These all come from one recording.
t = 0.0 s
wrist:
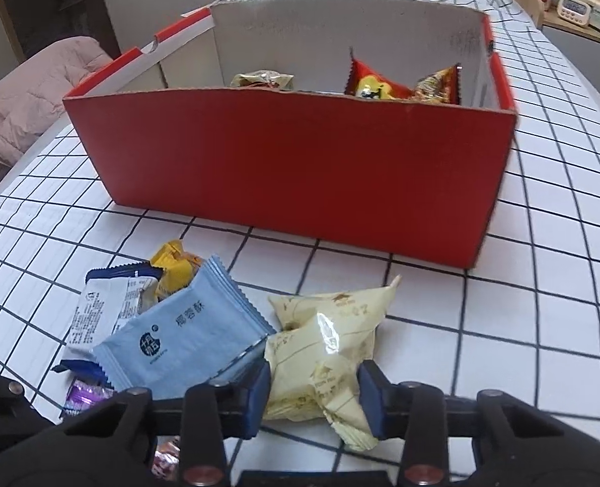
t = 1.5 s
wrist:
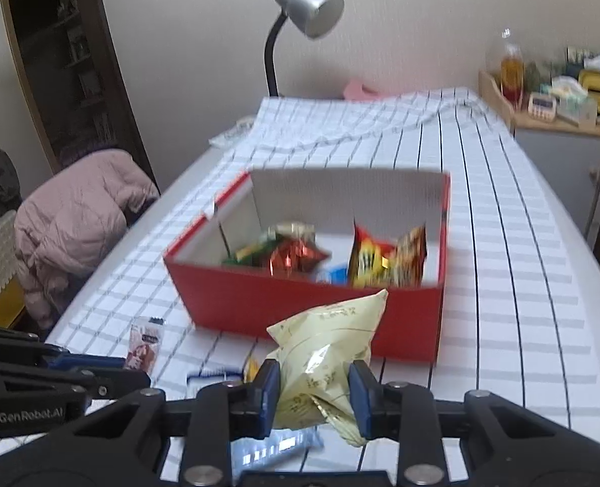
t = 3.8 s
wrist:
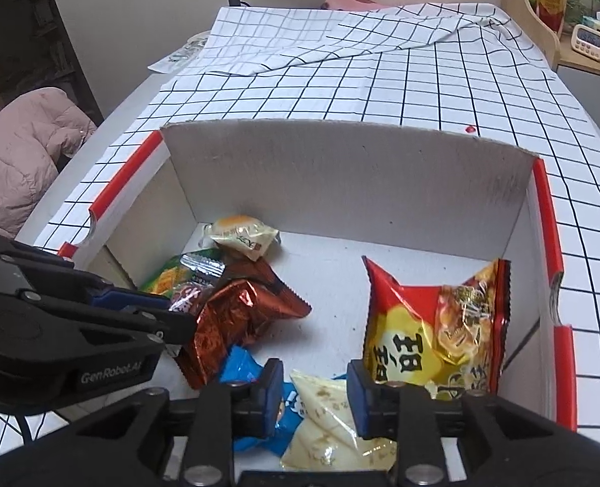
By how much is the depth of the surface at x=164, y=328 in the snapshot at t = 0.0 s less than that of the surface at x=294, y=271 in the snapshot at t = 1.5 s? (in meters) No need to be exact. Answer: 0.28 m
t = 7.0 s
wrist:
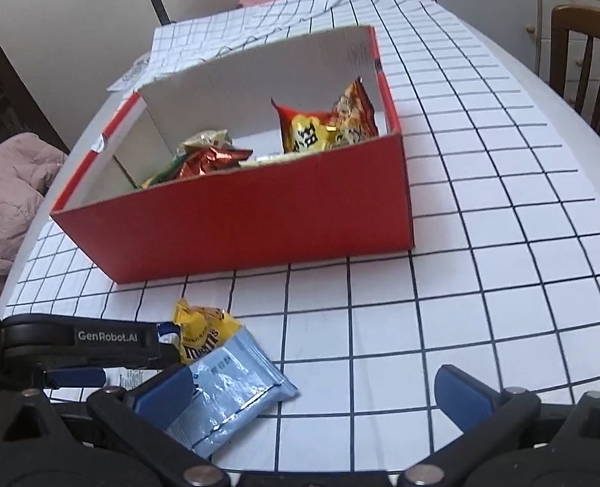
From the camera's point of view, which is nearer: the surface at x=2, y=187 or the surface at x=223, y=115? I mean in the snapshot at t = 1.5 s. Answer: The surface at x=223, y=115
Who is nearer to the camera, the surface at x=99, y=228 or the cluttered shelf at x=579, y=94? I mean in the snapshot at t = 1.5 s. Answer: The cluttered shelf at x=579, y=94
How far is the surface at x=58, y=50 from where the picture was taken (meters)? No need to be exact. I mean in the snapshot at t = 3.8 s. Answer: 2.30 m
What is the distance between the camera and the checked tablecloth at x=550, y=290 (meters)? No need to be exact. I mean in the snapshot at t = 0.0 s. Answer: 0.19 m
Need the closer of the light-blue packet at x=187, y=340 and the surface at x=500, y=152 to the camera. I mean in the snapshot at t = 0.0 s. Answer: The surface at x=500, y=152
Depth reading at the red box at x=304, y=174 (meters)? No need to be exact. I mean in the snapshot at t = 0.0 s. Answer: 0.20 m
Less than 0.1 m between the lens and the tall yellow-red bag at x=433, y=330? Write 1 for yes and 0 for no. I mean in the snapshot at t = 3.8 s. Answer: 0
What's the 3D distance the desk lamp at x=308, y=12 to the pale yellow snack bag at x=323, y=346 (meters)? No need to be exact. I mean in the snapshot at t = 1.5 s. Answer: 0.88 m
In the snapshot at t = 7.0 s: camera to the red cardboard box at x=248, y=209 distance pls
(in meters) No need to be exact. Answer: 0.24 m
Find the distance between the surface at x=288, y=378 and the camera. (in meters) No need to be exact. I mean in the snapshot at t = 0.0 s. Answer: 0.13 m
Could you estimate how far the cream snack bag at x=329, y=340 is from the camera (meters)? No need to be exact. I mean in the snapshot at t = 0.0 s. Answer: 0.14 m
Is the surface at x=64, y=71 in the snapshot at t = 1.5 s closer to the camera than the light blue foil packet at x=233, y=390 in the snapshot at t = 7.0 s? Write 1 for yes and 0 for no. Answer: 0
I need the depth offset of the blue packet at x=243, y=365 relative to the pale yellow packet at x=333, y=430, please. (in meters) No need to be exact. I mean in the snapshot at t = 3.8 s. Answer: 0.06 m
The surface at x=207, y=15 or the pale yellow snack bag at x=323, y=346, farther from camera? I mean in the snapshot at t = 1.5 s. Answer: The surface at x=207, y=15
